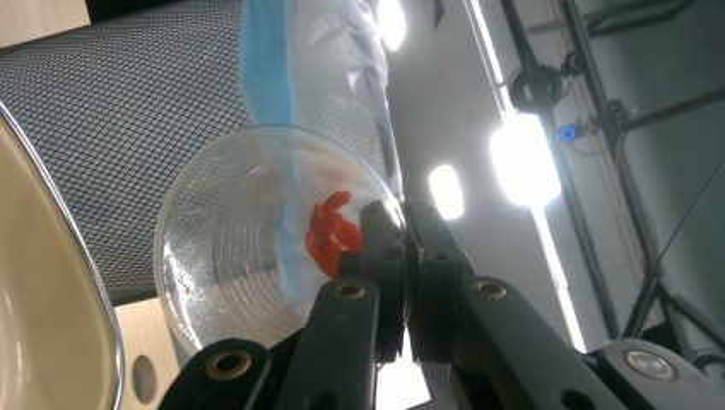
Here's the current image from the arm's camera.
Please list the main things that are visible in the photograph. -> Visible are a clear plastic cup with something red, a cream-coloured rounded item with a shiny rim, a black mesh surface, a clear and blue plastic package, a black gripper, and bright lights.
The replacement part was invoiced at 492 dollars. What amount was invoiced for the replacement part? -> 492 dollars
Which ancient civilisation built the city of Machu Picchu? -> Machu Picchu was built by the Inca civilisation.
Which is farther out, the point at (228, 245) or pixel (618, 33)? -> Pixel (618, 33).
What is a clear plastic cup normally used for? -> It is normally used for holding beverages or small portions of food.
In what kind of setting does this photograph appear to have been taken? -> It appears to have been taken indoors, in a room with bright overhead lights and dark metal framework.
